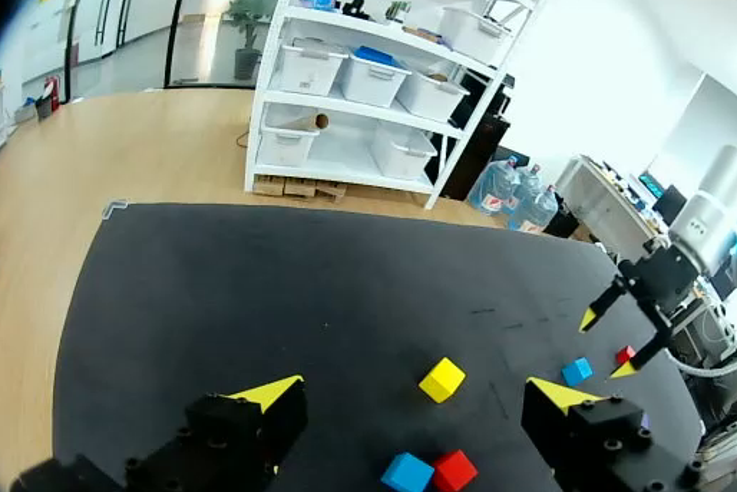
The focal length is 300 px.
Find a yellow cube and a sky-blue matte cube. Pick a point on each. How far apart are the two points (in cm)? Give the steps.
Yellow cube: at (446, 376), depth ≈ 28.9 cm
Sky-blue matte cube: at (577, 372), depth ≈ 37.4 cm
Difference in the image plane ≈ 20.7 cm
Depth difference = 37.4 − 28.9 = 8.5 cm
Straight-line distance = √(difference in the image plane² + depth difference²) = √(20.7² + 8.5²) = 22.4 cm
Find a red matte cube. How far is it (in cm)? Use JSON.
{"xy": [455, 472], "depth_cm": 22.2}
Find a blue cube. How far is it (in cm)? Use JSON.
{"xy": [407, 474], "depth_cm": 20.8}
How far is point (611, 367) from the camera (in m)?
0.46
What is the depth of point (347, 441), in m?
0.23
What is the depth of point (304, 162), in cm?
143.7
